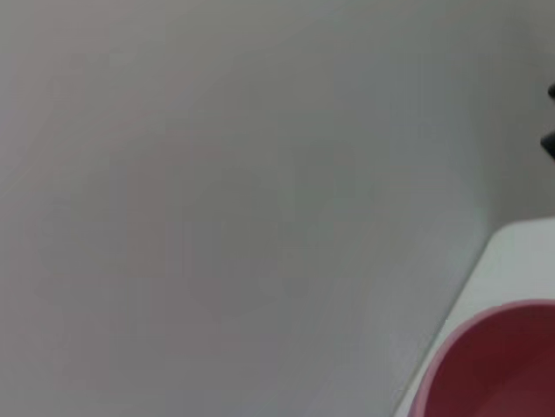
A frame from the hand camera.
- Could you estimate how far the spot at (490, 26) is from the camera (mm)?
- 685 millimetres.
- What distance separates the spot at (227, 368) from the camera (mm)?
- 379 millimetres.
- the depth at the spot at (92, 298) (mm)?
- 320 millimetres.
